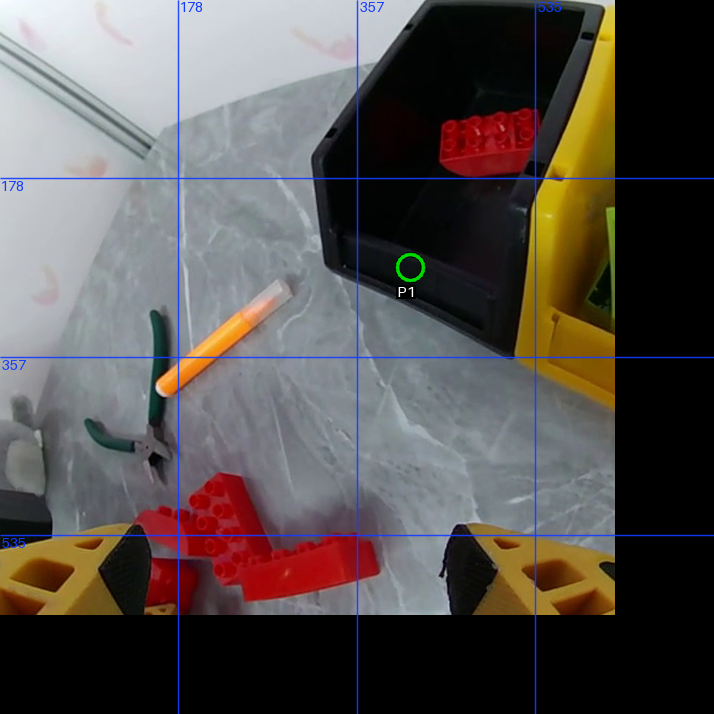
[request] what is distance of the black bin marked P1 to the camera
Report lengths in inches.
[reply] 7.9
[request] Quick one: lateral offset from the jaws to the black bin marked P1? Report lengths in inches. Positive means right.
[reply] 2.0
